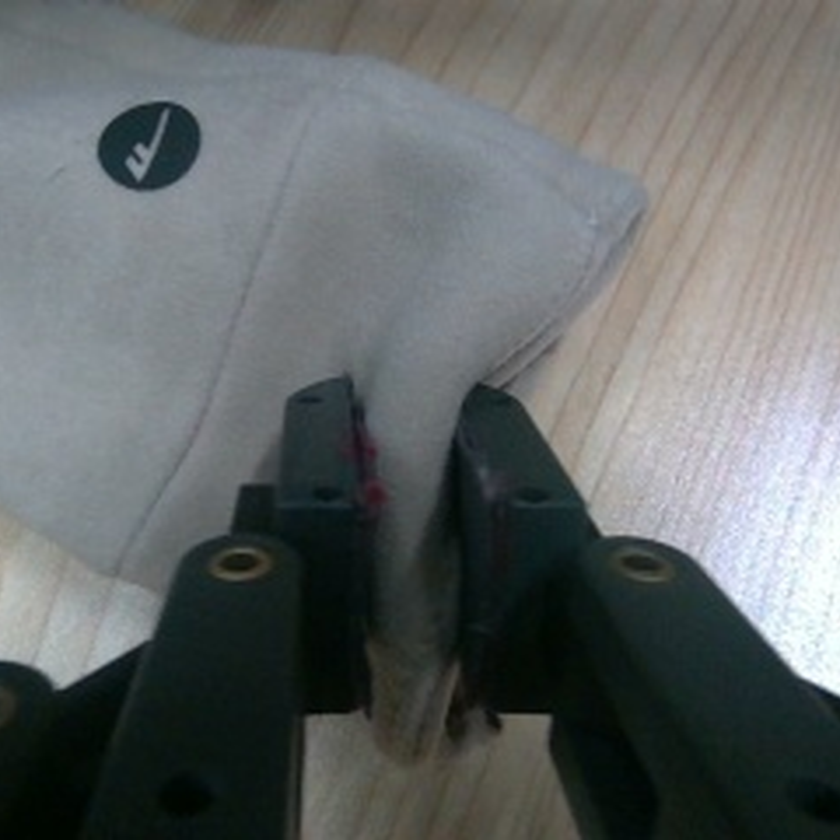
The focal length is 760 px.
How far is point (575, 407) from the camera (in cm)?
11.6
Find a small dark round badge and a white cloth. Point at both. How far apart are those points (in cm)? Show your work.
Small dark round badge: pixel (152, 134), depth: about 14.0 cm
White cloth: pixel (64, 323), depth: about 13.3 cm
Difference across the image: about 3.8 cm
Depth difference = 14.0 - 13.3 = 0.7 cm
Straight-line distance = sqrt(difference across the image^2 + depth difference^2) = sqrt(3.8^2 + 0.7^2) = 3.9 cm
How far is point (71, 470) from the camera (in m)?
0.121
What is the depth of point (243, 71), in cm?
15.0
